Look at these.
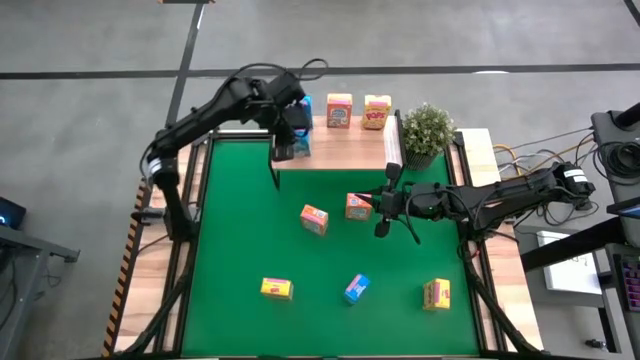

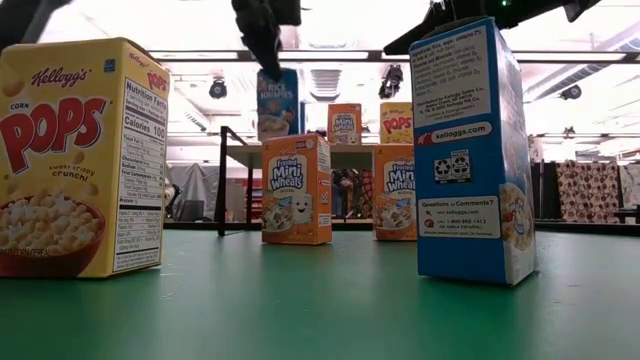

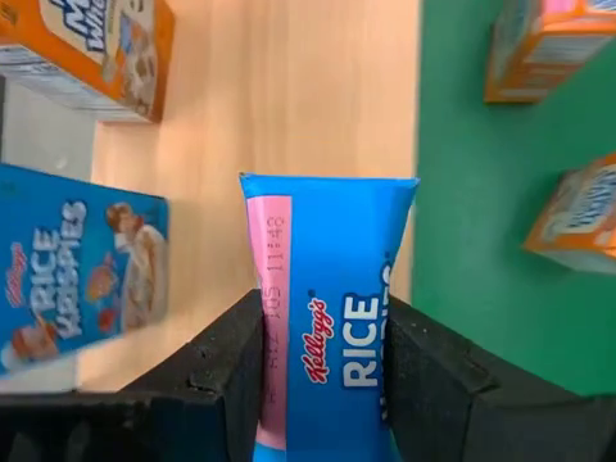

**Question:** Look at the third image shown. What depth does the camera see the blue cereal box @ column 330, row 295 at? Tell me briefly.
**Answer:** Maybe 8.6 centimetres.

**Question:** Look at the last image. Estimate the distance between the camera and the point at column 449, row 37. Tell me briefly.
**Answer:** That's 37.2 centimetres.

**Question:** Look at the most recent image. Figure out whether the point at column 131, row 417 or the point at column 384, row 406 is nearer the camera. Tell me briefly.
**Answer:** The point at column 131, row 417 is the nearer one.

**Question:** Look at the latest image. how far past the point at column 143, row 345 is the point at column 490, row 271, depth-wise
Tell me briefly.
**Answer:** 11.3 centimetres more distance.

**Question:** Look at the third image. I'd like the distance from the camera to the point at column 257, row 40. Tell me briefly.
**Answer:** It's 24.2 centimetres away.

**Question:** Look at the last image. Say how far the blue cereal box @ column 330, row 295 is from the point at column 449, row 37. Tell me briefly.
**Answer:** That's roughly 35.9 centimetres.

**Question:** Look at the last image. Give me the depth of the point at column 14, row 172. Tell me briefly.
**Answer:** Approximately 13.6 centimetres.

